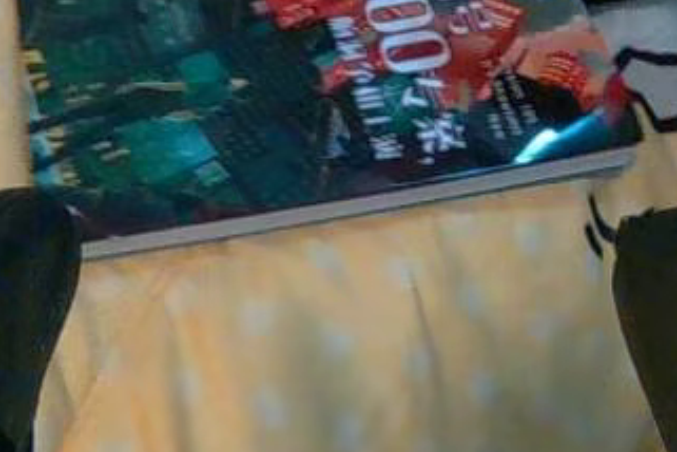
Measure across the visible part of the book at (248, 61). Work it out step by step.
Real size ≈ 20.0 cm
Edge pixels: (28, 96), (582, 10)
Apparent size = √((582 - 28)² + (96 - 10)²) = 561 px
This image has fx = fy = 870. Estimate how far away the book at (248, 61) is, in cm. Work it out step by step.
Distance from the camera = focal length · real size / apparent size = 870 · 20.0 / 561 = 31.0 cm
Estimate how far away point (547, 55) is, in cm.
30.6
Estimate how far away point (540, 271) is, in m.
0.285
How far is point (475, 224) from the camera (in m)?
0.284
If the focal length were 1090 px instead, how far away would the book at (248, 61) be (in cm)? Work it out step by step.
Distance from the camera = focal length · real size / apparent size = 1090 · 20.0 / 561 = 38.9 cm
